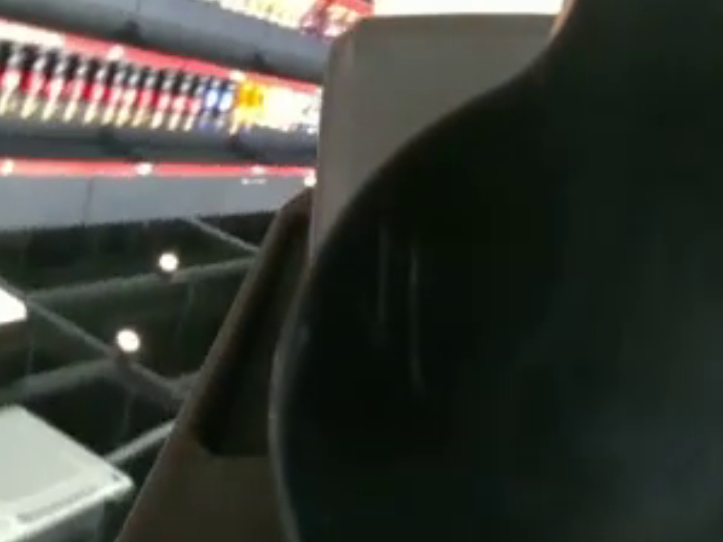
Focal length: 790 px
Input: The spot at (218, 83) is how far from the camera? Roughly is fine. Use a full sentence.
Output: The spot at (218, 83) sits 3.7 m from the camera.
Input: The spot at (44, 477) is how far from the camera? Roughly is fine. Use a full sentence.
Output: The spot at (44, 477) sits 4.1 m from the camera.
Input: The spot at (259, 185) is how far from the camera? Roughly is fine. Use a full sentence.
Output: The spot at (259, 185) sits 4.4 m from the camera.
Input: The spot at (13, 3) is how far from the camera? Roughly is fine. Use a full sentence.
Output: The spot at (13, 3) sits 2.7 m from the camera.
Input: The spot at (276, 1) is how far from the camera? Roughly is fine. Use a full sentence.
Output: The spot at (276, 1) sits 3.9 m from the camera.
